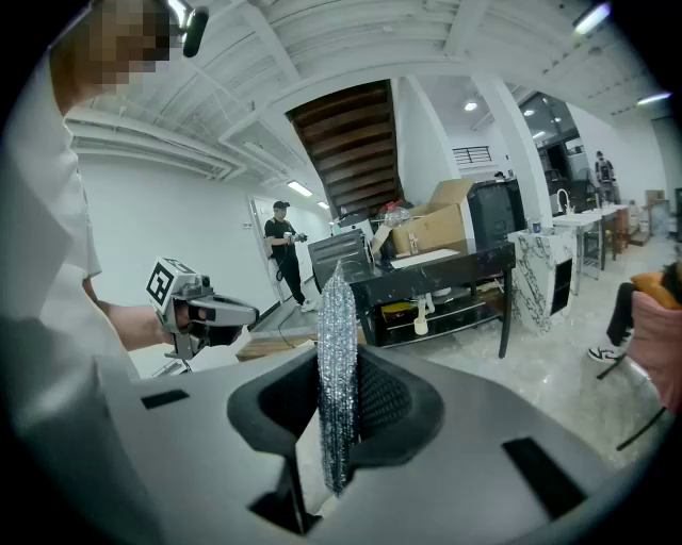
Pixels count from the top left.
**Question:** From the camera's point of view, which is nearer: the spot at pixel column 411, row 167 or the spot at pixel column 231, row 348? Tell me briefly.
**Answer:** The nearer one is the spot at pixel column 231, row 348.

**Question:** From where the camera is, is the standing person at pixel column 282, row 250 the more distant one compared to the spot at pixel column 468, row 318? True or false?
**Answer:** true

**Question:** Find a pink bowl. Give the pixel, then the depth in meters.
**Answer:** The camera can't see the pink bowl from here.

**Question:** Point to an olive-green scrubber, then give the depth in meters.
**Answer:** No olive-green scrubber in view, so I can't say.

